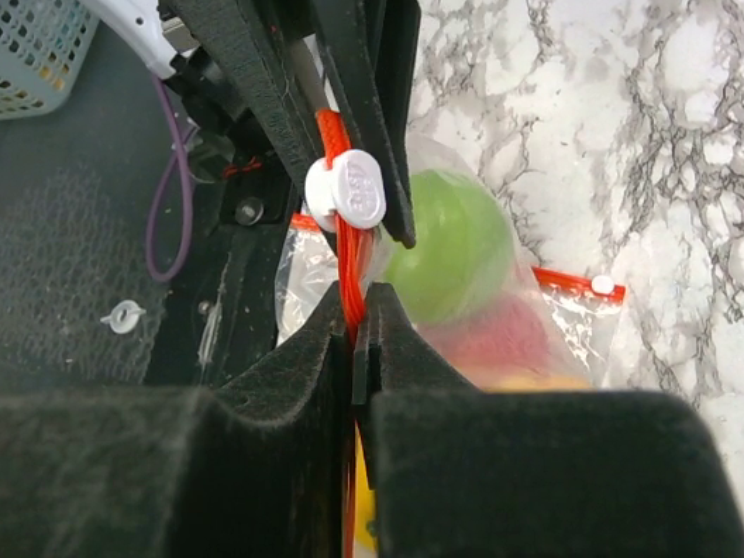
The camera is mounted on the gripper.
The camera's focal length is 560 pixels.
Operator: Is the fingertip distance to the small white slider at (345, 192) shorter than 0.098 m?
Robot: yes
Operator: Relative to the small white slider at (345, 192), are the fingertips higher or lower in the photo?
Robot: lower
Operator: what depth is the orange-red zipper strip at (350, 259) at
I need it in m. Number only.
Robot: 0.116
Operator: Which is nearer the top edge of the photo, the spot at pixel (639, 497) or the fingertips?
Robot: the fingertips
